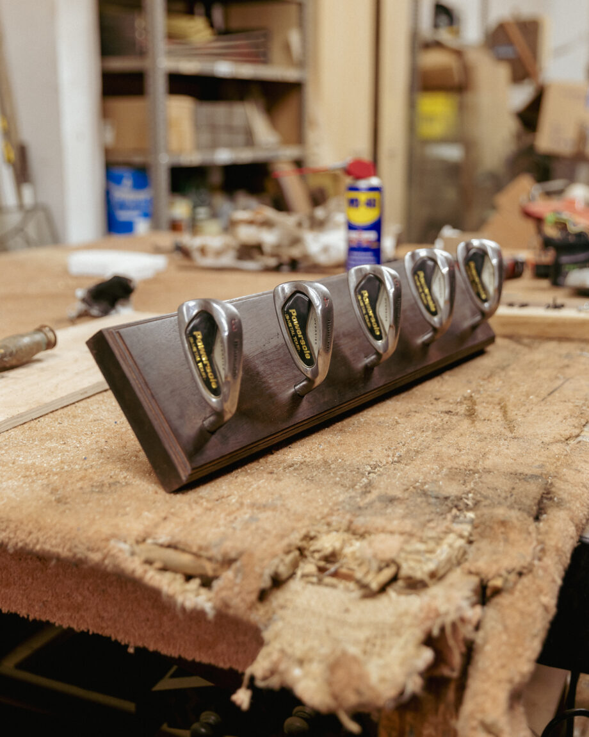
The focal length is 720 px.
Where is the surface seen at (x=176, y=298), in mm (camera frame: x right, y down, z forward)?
(-224, -132, 1364)

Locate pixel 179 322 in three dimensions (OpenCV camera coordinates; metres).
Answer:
(-0.09, -0.04, 0.59)

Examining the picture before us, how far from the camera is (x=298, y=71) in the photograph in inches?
162

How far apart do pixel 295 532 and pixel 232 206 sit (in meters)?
3.47

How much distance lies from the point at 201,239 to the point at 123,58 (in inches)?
72.4

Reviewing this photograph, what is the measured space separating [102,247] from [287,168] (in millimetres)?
2086

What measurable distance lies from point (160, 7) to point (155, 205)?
0.83 m

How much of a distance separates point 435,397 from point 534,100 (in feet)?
14.4

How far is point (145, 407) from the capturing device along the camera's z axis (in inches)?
23.2

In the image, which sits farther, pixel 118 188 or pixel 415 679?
pixel 118 188

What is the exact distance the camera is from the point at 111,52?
3.28m

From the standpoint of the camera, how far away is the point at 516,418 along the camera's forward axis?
77cm

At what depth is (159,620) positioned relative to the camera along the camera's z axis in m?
0.53

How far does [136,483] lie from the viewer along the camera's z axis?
0.60m

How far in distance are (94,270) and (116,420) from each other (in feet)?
3.15

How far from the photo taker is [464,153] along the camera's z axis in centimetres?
506

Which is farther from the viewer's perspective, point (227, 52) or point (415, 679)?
point (227, 52)

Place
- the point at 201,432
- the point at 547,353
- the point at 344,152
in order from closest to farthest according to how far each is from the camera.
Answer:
the point at 201,432 → the point at 547,353 → the point at 344,152

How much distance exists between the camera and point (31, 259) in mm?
1934

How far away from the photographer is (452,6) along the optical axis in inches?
233

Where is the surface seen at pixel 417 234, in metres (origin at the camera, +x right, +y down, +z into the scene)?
(0.88, -0.96, 5.15)

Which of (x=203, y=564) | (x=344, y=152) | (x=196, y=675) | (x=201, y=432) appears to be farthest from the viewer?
(x=344, y=152)

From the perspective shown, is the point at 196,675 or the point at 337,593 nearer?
the point at 337,593
